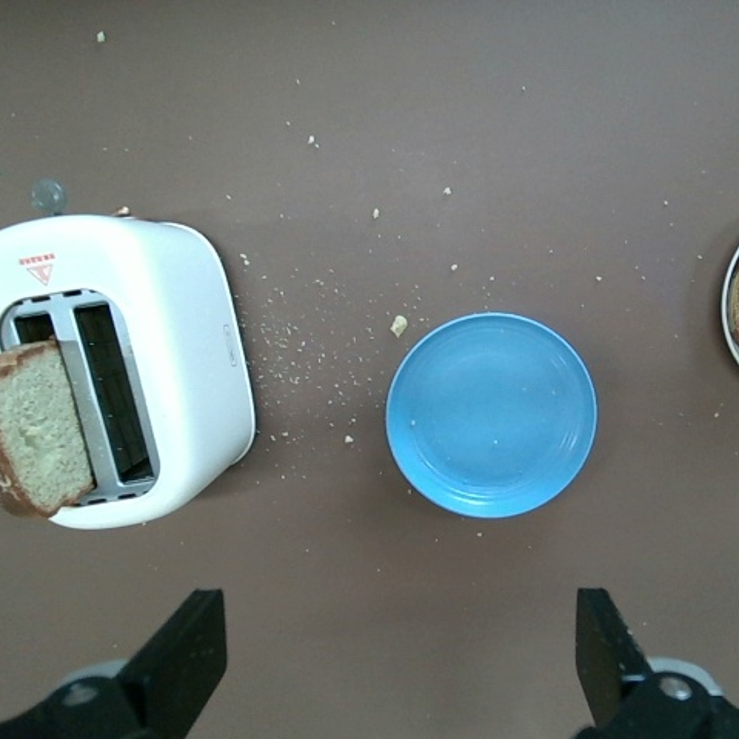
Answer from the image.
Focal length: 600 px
Q1. how do i move the hand so it points straight at the toaster at <130, 293>, left/right and up/down
A1. 200 millimeters to the left, 97 millimeters up

Q2. Is the pointing axis of your fingers within 36 millimeters of the blue plate at <491, 399>? (yes/no)
A2. no

Q3. Tool frame: the bread at <23, 434>'s up/down offset from the tool axis?
A3. 8 millimeters up

